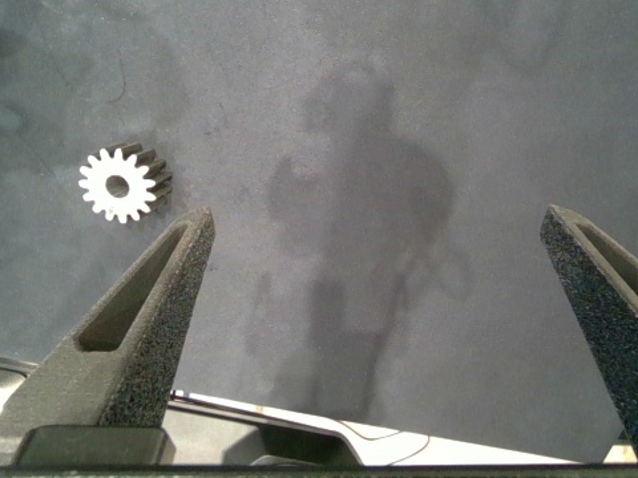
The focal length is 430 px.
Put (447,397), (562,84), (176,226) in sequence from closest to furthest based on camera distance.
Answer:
(176,226), (562,84), (447,397)

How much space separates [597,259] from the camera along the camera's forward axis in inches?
3.76

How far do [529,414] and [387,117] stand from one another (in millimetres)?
284

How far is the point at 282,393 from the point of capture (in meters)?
0.373

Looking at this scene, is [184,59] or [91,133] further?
[91,133]

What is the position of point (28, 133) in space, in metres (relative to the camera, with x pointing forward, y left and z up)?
(0.308, 0.202, 0.074)

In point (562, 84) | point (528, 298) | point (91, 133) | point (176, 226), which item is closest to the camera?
point (176, 226)

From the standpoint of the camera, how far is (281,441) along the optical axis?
0.434m

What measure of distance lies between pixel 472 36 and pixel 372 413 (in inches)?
12.06

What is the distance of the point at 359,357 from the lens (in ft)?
1.170

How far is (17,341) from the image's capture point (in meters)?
0.368

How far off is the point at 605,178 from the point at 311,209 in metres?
0.209

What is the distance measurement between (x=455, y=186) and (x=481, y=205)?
0.080ft

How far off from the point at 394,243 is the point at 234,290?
129 mm

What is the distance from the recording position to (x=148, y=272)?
9.9cm

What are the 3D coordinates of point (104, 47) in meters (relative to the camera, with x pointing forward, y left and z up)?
(0.286, 0.139, 0.125)

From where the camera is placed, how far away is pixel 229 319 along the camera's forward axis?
1.150 ft

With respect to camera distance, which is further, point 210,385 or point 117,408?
point 210,385

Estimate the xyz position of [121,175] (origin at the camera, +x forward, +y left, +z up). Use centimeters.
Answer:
(28.5, 12.7, 4.1)

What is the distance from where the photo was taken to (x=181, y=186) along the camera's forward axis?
1.032ft

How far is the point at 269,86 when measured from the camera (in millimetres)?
288

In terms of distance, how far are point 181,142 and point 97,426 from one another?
26.4cm

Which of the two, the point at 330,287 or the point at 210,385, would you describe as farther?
the point at 210,385
